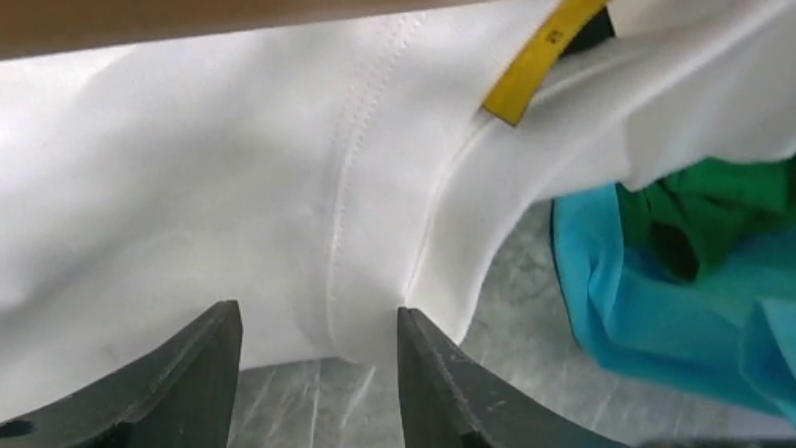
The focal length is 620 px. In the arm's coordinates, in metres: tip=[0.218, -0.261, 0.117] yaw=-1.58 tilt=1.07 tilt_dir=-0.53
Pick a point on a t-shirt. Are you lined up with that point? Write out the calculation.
T-shirt: pixel (45, 212)
Going straight down, the gripper lands at: (172, 294)
Offset right in the image: about -0.040 m
Offset up in the image: about 0.026 m
Image right, in the arm's axes = (cos(yaw), sin(yaw)) = (cos(-1.58), sin(-1.58)) = (-0.009, -1.000)
Image up, in the arm's axes = (-sin(yaw), cos(yaw)) = (1.000, -0.009)
Move = offset right * image right + offset up * image up = -0.040 * (-0.009, -1.000) + 0.026 * (1.000, -0.009) = (0.026, 0.040) m
Goal = tip + move = (0.218, -0.261) + (0.026, 0.040) = (0.244, -0.221) m
Distance to move = sqrt(0.026^2 + 0.040^2) = 0.048 m
Lined up (within 0.02 m)? 0.048 >= 0.02, so no
